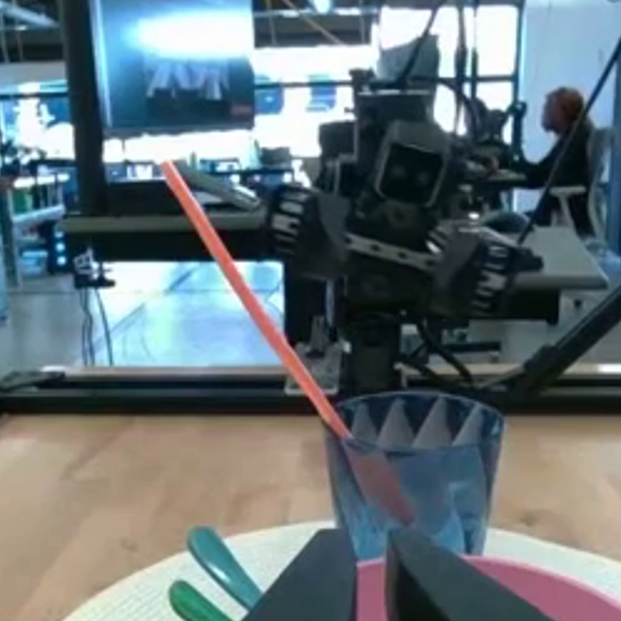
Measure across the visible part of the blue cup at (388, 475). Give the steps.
True span ≈ 7.7 cm
Endpoints: (330, 479), (494, 468)
Span in the image = √((494 - 330)² + (479 - 468)²) = 164 px
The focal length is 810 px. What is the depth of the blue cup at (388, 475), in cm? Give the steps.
Distance from the camera = focal length · true span / span in the image = 810 · 7.7 / 164 = 38.0 cm
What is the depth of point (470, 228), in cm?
56.5
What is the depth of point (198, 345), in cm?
351.3
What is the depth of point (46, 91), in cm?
532.8
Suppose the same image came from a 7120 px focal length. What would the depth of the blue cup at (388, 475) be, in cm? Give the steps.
Distance from the camera = focal length · true span / span in the image = 7120 · 7.7 / 164 = 334.3 cm
